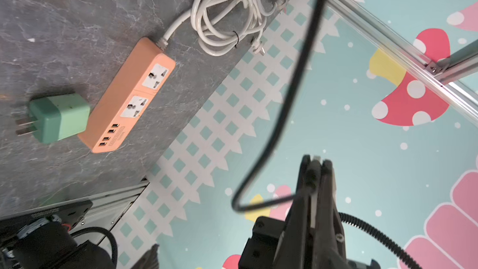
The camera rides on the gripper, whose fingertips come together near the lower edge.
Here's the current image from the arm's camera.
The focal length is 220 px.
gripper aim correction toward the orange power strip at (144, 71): left by 113 mm and up by 33 mm
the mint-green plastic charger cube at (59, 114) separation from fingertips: 232 mm
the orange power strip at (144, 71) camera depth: 274 mm
